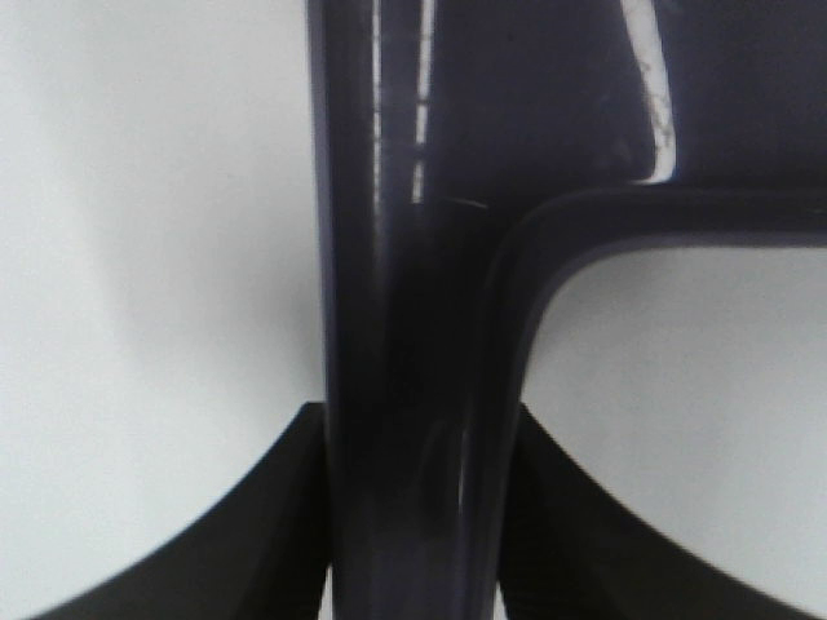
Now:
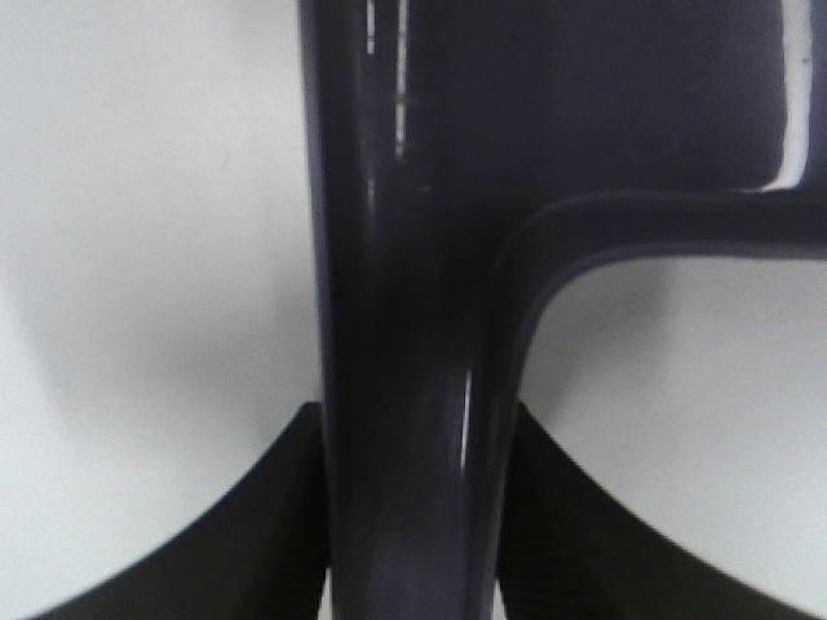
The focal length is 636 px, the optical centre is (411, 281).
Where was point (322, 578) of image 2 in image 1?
on the gripper
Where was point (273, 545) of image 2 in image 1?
on the gripper
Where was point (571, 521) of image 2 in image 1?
on the gripper
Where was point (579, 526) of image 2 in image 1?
on the gripper
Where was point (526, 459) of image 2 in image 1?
on the gripper
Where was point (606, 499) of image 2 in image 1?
on the gripper
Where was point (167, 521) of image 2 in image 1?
hidden
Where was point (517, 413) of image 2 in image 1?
on the gripper
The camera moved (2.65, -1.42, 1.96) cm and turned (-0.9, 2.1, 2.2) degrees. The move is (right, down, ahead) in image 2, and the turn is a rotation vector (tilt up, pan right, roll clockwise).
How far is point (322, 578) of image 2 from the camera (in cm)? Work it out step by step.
Same point in image 1: it moves with the camera, so can't triangulate
Estimated depth ≈ 10.7 cm
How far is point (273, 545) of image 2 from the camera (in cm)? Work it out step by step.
Same point in image 1: it moves with the camera, so can't triangulate
Estimated depth ≈ 7.3 cm
